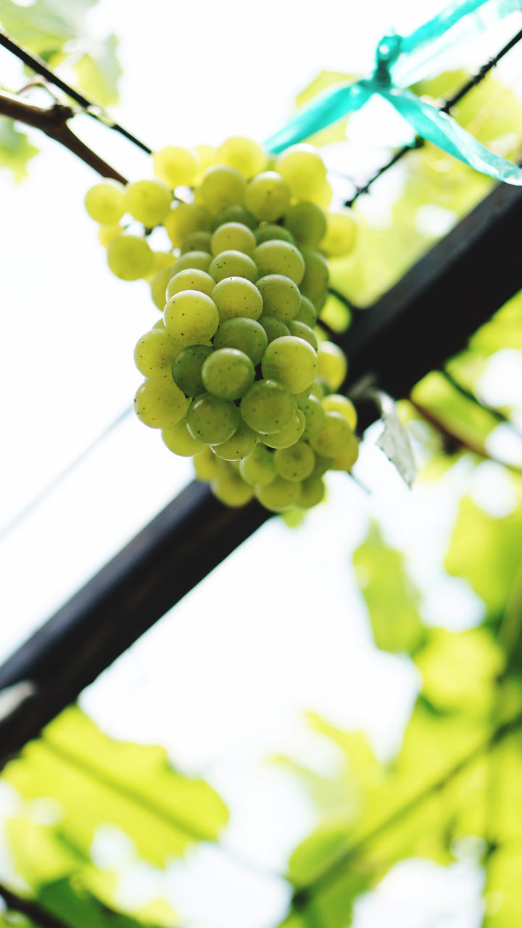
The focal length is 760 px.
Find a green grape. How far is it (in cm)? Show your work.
Position in the image: (314, 277)
Opposite edges: (311, 249), (317, 308)
Span in pixels = √((317 - 311)² + (308 - 249)²) = 59 px
True span ≈ 2.2 cm
Distance from the camera = focal length · true span / span in pixels = 760 · 2.2 / 59 = 28.3 cm
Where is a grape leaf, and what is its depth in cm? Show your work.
Position in the image: (388, 595)
Opposite edges: (372, 524), (407, 652)
Span in pixels = √((407 - 372)² + (652 - 524)²) = 133 px
True span ≈ 7.5 cm
Distance from the camera = focal length · true span / span in pixels = 760 · 7.5 / 133 = 42.9 cm
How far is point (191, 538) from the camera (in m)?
0.350
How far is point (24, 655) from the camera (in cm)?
38.2
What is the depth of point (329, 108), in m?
0.287
